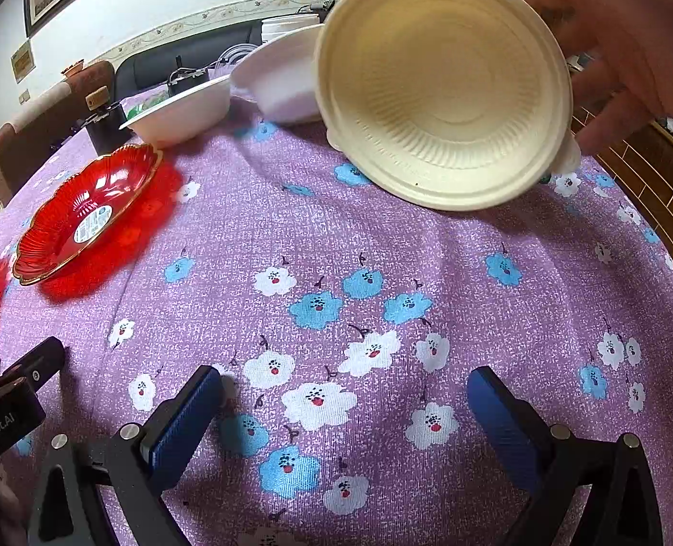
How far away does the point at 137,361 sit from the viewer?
113 mm

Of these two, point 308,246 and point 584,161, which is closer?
point 308,246

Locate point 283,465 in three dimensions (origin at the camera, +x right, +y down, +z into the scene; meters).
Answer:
(-0.020, 0.069, 0.088)

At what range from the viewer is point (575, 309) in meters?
0.122

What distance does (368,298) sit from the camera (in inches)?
5.17

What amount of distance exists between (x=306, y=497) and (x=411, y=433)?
4.5 cm

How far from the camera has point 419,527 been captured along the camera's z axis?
0.071 metres

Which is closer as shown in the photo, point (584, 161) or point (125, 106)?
point (584, 161)

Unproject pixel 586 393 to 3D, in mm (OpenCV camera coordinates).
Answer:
(119, 56, 94)

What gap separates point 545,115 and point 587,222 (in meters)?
0.113

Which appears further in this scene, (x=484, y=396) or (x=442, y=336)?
(x=442, y=336)

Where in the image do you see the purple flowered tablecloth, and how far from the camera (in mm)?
(349,288), 135 mm

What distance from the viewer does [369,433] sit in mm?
96

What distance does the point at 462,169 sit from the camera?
0.147 meters

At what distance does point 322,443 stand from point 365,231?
10.8cm

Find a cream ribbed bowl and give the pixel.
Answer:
[440,91]

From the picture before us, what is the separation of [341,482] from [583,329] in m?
0.141

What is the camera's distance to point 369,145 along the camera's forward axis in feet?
0.537

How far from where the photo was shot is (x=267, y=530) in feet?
0.235
